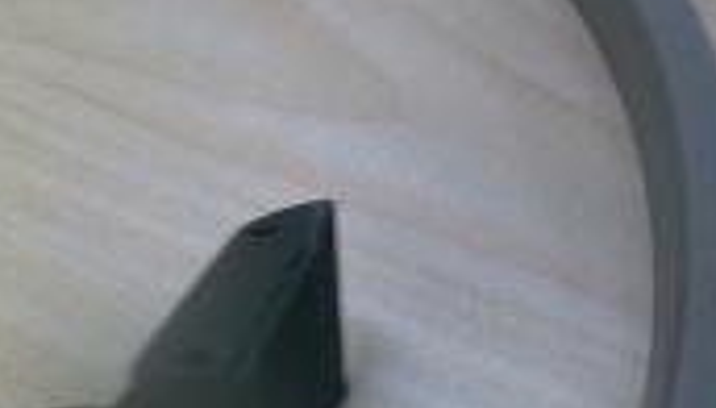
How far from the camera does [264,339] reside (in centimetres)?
7.1

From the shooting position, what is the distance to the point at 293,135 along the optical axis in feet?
0.43

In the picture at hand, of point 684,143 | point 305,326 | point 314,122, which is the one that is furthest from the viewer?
point 314,122

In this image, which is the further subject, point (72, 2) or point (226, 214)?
point (72, 2)

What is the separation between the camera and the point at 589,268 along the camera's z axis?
0.11 metres

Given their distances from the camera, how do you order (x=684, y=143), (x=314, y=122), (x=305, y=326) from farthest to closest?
(x=314, y=122), (x=684, y=143), (x=305, y=326)

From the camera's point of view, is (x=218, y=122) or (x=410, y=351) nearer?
(x=410, y=351)

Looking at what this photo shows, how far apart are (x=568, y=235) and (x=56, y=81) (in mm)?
79

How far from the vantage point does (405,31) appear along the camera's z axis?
0.452 feet

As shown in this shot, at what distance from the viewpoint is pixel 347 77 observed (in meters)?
0.14

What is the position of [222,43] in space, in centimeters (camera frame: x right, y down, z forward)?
(-2.0, -2.4, 14.1)

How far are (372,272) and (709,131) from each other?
0.150 feet

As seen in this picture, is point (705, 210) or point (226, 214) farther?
point (226, 214)

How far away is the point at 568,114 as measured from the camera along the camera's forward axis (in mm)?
126

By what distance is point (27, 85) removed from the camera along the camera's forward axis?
0.14 metres

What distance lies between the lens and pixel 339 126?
0.427 feet

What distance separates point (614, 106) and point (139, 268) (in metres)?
0.07

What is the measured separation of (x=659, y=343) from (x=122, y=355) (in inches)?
2.56

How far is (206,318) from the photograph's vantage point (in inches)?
2.95

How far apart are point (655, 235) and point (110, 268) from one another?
0.232 ft

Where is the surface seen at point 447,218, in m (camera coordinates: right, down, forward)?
(0.012, 0.002, 0.120)

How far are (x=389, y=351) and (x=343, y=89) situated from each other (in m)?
0.04

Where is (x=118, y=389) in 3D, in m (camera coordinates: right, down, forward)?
(-0.028, 0.022, 0.114)
